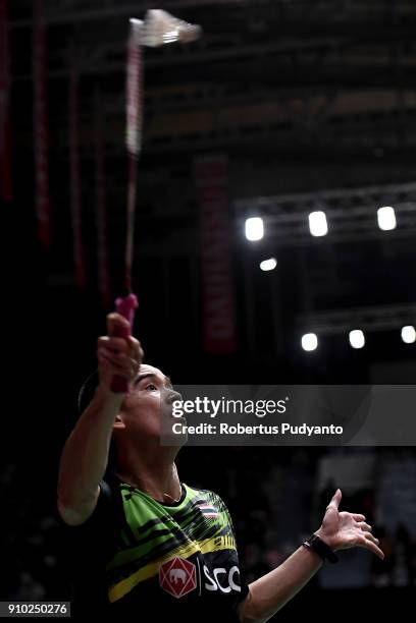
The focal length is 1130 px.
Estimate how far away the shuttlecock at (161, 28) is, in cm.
254.3
